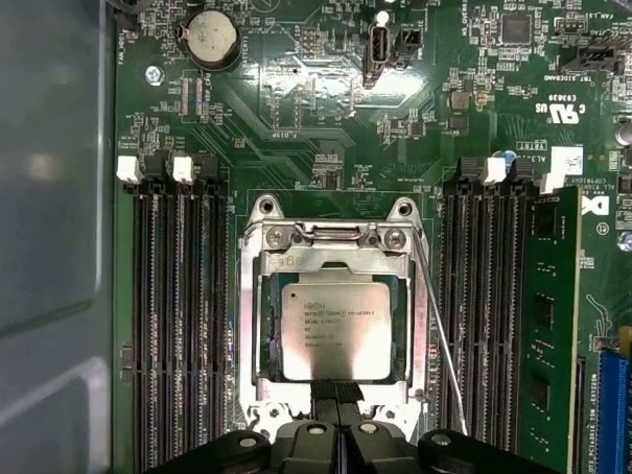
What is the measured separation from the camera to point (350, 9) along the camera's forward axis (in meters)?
0.17

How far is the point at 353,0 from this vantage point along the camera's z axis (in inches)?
6.56

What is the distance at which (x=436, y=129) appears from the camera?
16.8 cm

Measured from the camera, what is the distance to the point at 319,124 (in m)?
0.17

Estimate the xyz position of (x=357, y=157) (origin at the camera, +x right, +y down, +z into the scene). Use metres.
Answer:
(0.017, -0.032, 0.168)

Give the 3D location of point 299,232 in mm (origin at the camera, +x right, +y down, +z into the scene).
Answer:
(-7, -2, 163)

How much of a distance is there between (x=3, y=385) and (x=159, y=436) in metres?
0.07

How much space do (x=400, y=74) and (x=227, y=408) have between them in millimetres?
154

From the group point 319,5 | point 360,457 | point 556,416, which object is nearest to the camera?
point 360,457

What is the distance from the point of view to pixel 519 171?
150 millimetres

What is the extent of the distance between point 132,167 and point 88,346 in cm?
6.9

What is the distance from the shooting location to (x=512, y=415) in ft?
0.55

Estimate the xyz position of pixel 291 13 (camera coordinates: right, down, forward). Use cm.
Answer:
(-1.0, -9.1, 16.6)

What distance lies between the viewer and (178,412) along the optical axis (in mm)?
167

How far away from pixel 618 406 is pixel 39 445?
211mm

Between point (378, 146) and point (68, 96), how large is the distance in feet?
0.38

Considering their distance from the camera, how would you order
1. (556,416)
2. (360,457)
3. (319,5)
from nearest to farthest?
(360,457) < (556,416) < (319,5)

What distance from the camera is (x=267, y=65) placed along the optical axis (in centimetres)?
16.7

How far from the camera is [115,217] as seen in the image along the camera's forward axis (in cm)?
16.5

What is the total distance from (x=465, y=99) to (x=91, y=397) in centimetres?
19.1

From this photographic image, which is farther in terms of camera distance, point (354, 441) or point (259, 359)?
point (259, 359)

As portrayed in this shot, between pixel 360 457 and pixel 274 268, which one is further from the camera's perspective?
pixel 274 268

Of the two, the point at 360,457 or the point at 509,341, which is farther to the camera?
the point at 509,341
